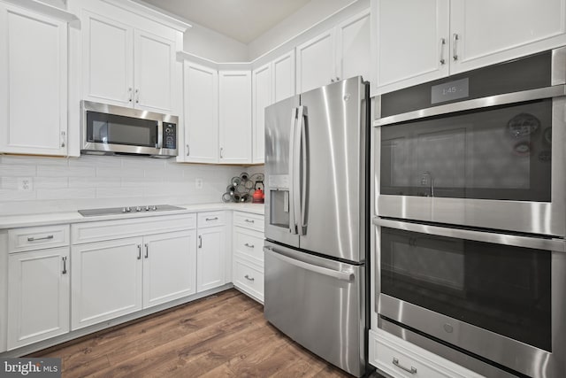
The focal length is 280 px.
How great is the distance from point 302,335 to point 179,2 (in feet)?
11.3

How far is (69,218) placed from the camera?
208cm

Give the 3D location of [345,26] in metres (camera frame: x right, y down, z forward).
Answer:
(0.47, -1.23, 2.08)

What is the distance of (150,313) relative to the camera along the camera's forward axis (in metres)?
2.53

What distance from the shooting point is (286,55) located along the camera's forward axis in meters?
2.67

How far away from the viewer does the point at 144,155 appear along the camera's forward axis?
108 inches

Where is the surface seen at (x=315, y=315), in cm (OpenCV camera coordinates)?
(22, 87, 188)

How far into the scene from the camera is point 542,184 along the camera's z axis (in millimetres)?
1088

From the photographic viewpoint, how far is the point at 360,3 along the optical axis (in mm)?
1954

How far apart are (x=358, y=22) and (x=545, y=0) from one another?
1138 millimetres

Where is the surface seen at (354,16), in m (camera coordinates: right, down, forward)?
(0.52, -1.26, 2.01)

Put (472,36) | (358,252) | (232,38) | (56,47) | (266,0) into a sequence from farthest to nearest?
(232,38) > (266,0) > (56,47) > (358,252) > (472,36)

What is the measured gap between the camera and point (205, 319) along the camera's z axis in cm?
246

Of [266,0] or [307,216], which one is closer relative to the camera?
[307,216]

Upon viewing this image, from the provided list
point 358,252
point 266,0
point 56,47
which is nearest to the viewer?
point 358,252

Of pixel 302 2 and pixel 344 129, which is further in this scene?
pixel 302 2

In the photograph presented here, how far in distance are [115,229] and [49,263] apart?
1.51 feet

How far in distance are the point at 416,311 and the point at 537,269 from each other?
1.89 feet

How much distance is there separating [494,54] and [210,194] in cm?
303

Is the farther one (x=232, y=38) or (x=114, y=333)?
(x=232, y=38)

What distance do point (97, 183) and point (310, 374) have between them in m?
2.48

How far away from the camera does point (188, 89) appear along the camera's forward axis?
295cm

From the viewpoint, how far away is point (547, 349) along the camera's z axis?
1087mm
